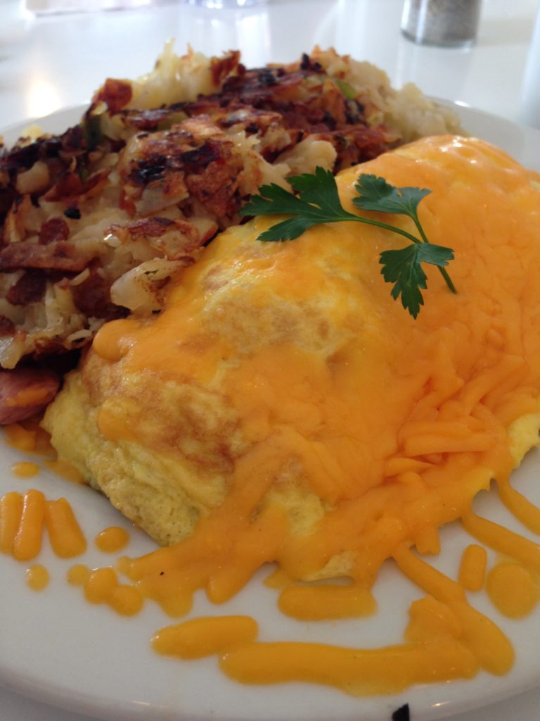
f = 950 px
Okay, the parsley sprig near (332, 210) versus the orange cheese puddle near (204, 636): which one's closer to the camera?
The orange cheese puddle.

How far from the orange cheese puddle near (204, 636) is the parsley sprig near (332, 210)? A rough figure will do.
~13 cm.

